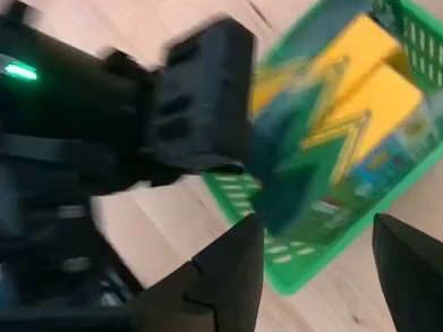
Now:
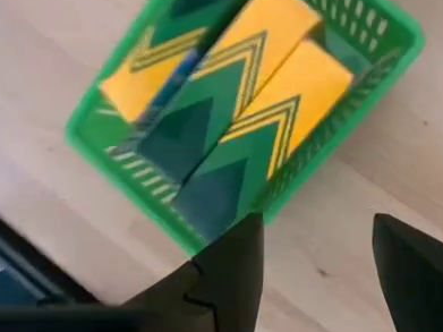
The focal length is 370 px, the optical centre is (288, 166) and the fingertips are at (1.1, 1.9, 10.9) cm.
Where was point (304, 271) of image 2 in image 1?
[339, 313]
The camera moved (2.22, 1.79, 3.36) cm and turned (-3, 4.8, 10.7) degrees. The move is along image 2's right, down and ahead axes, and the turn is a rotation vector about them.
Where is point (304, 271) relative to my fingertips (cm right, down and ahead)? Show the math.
Match in image 1: (339, 313)
Lens distortion: small
Without the rotation = (339, 313) rotated by (3, -4.8, -10.7) degrees = (331, 281)
Parallax in x = 331 - 304 = 27 px
Pixels from centre = 331 - 288 = 43 px
Depth = (focal length × move right - pixels from centre × move ahead) / parallax = (370 × 2.22 - 43 × 3.36) / 27 = (821.4 - 144.48) / 27 = 676.92 / 27 = 25.1 cm
Right of the camera = (x - centre x) × depth / focal length = (304 - 288) × 25.1 / 370 = 1.1 cm
Down from the camera = (y - centre y) × depth / focal length = (271 - 166) × 25.1 / 370 = 7.1 cm
Offset = (right, down, depth) - fingertips = (1.1, 7.1, 25.1) - (1.1, 1.9, 10.9) = (0.0, 5.2, 14.2) cm
Between the fingers? no
